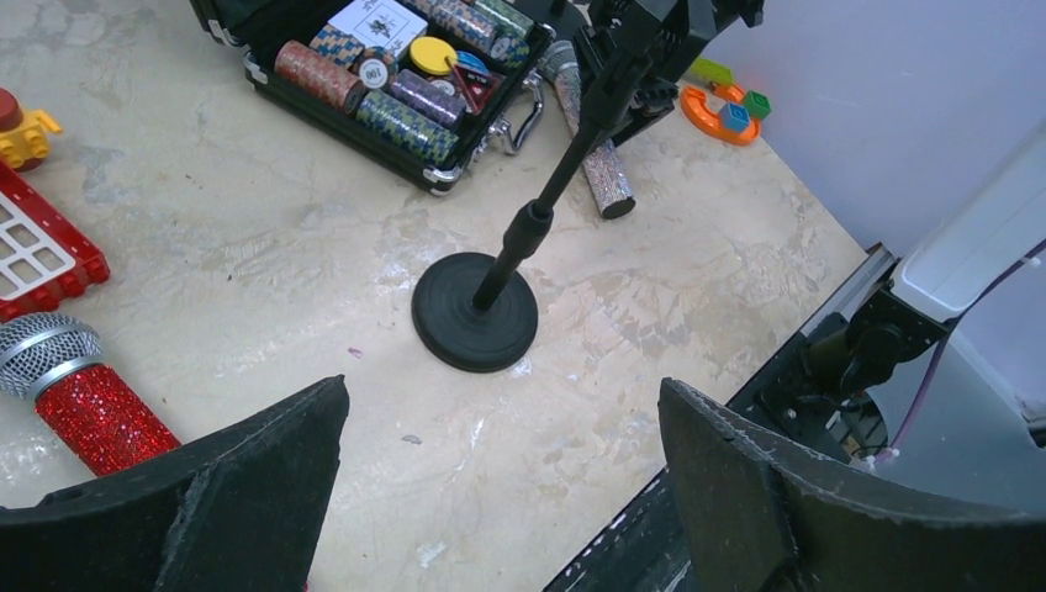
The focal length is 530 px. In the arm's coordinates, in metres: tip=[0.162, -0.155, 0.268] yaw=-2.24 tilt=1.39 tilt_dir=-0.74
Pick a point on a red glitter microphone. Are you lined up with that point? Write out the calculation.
Red glitter microphone: pixel (93, 410)
Where the gripper would land, going straight down: (378, 520)
Offset right in the image ≈ -0.169 m
Offset up in the image ≈ 0.044 m
Image right, in the arm's axes = (cos(yaw), sin(yaw)) = (cos(-2.24), sin(-2.24)) = (-0.620, -0.784)
Image up, in the arm's axes = (-sin(yaw), cos(yaw)) = (0.784, -0.620)
Move = offset right × image right + offset up × image up = -0.169 × (-0.620, -0.784) + 0.044 × (0.784, -0.620) = (0.139, 0.105) m
Target = tip + move = (0.162, -0.155) + (0.139, 0.105) = (0.301, -0.050) m
Length of the move = √(0.139² + 0.105²) = 0.174 m
Lined up (within 0.02 m)? 0.174 ≥ 0.02, so no
